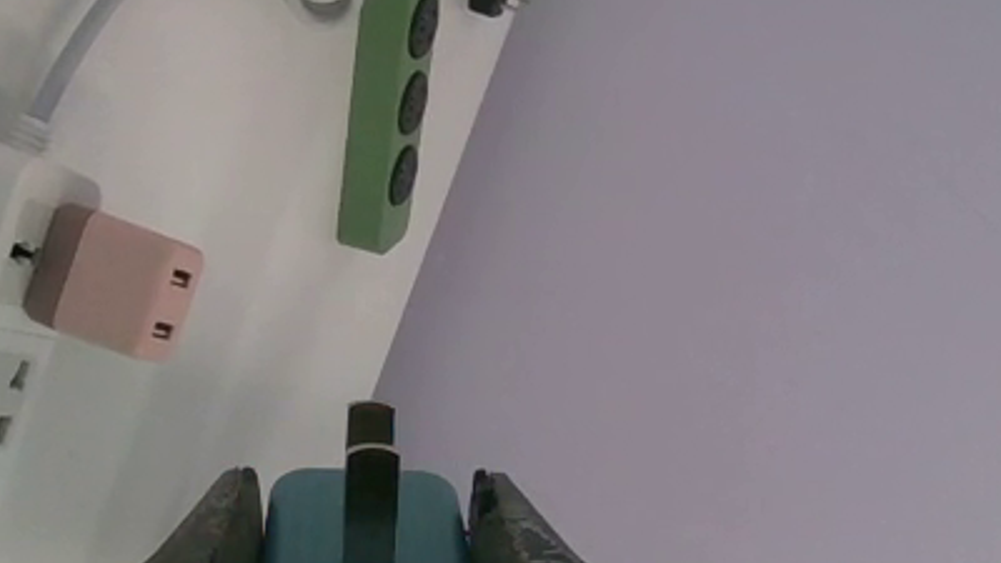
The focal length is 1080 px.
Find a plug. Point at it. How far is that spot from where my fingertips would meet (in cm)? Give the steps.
Where the fingertips would meet: pixel (370, 492), depth ≈ 14.9 cm
Plug: pixel (113, 284), depth ≈ 34.4 cm
Ahead = object depth − fingertip depth = 34.4 − 14.9 = 19.5 cm
Right of the fingertips ≈ -8.4 cm
Down from the fingertips ≈ -4.3 cm
Total distance = √(ahead² + right² + down²) = √(19.5² + (-8.4)² + (-4.3)²) = 21.7 cm
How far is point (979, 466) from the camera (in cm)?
76.0
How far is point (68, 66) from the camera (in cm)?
36.4
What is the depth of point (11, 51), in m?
0.354
